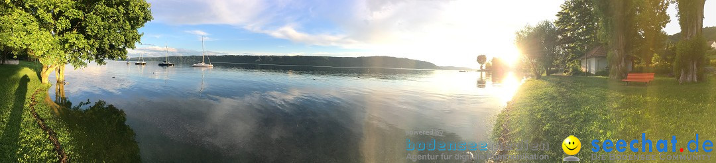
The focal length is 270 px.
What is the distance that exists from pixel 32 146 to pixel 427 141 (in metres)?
16.7

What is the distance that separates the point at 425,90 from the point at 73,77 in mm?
64691

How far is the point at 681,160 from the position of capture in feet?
28.1

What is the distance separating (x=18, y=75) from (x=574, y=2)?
93.6 metres

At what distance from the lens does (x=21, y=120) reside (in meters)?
13.8

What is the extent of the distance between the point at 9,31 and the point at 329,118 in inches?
939

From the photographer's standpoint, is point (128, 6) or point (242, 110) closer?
point (242, 110)

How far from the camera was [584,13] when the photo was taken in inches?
2311

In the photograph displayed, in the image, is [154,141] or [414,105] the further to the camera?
[414,105]

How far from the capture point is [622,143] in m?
10.4

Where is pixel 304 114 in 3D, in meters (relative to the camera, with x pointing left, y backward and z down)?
(4.18, -21.38, 2.57)

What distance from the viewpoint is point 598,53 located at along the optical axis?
55.0 m

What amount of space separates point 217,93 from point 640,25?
6092 cm

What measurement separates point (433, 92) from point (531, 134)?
26903mm

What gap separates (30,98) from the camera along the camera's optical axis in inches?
819

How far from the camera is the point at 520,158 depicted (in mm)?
11305

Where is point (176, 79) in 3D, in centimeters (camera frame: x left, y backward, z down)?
(3725, -5584, -48)

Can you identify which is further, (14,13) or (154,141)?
(14,13)

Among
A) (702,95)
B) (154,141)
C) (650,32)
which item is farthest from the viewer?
(650,32)

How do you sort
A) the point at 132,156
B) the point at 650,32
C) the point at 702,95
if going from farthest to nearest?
the point at 650,32
the point at 702,95
the point at 132,156

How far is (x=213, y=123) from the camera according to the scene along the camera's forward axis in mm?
17562

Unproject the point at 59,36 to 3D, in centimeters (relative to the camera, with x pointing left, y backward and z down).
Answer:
(2611, -2384, -397)

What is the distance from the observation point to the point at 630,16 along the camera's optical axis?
3366 cm
